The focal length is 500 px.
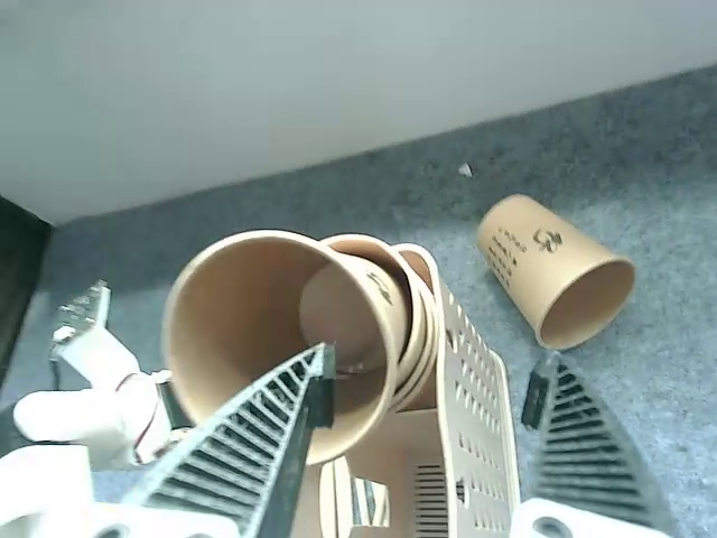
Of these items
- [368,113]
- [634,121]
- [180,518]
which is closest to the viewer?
[180,518]

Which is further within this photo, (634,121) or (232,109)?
(232,109)

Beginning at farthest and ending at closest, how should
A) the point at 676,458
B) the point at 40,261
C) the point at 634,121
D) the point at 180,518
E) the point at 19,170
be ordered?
the point at 40,261, the point at 19,170, the point at 634,121, the point at 676,458, the point at 180,518

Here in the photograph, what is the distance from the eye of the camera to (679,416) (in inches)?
11.71

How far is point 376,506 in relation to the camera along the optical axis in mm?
350

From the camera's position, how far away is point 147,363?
0.509 meters

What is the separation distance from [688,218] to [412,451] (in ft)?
0.788

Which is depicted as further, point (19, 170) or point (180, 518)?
point (19, 170)

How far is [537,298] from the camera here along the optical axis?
1.000 ft

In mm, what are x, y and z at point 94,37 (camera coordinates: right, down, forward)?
(-212, -179, 389)

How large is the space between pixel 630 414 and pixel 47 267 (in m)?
0.695

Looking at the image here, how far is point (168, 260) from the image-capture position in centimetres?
56.3

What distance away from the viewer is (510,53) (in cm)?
38.0

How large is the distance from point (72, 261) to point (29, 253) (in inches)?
2.52

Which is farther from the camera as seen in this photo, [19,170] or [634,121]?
[19,170]

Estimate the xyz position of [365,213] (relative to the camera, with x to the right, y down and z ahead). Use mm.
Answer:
(-5, -52, 465)

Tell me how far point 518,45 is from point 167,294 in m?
0.412

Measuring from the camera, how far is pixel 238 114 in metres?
0.460

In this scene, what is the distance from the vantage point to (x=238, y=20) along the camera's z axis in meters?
0.368

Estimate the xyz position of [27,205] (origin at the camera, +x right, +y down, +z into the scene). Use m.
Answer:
(-0.435, -0.082, 0.641)

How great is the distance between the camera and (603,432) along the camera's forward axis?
0.302 ft

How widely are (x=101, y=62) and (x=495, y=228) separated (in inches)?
13.49

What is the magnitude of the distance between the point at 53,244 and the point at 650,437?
72.6 cm
